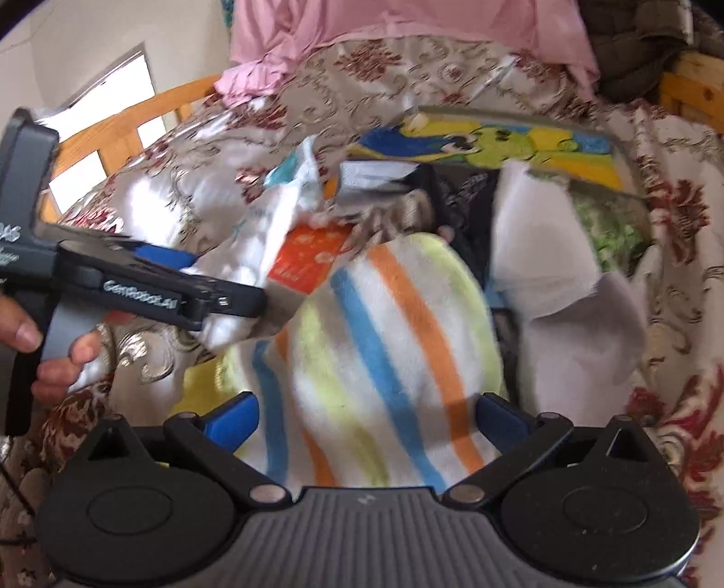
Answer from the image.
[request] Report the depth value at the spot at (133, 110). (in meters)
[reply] 0.517 meters
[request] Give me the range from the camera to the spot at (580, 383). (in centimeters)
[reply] 14.0 centimeters
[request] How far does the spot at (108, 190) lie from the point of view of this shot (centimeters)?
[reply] 30.3 centimeters
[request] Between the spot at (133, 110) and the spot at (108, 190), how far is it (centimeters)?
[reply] 39.1 centimeters
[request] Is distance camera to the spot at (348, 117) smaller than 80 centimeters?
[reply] Yes
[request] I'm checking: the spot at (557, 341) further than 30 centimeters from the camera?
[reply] No
